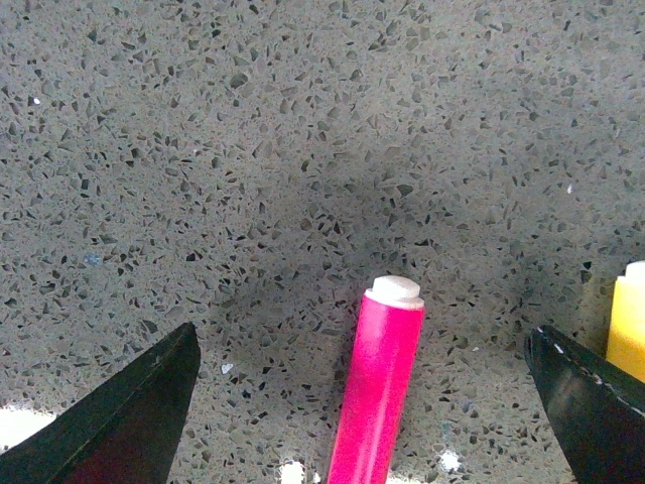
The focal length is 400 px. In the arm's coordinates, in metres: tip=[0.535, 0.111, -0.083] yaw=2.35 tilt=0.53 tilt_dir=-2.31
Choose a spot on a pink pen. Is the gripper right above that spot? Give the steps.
Pink pen: at (378, 383)
Going straight down, the gripper lands at: (354, 337)
Error right in the image ≈ 0.006 m
Error up in the image ≈ -0.011 m
Image right, in the arm's axes = (cos(yaw), sin(yaw)) = (cos(2.35), sin(2.35)) = (-0.703, 0.711)
Image up, in the arm's axes = (-sin(yaw), cos(yaw)) = (-0.711, -0.703)
Move = error right × image right + error up × image up = 0.006 × (-0.703, 0.711) + (-0.011) × (-0.711, -0.703) = (0.004, 0.012) m
Target = tip + move = (0.535, 0.111) + (0.004, 0.012) = (0.539, 0.123) m
Distance to move = √(0.004² + 0.012²) = 0.013 m
Lined up (within 0.02 m)? 0.013 < 0.02, so yes
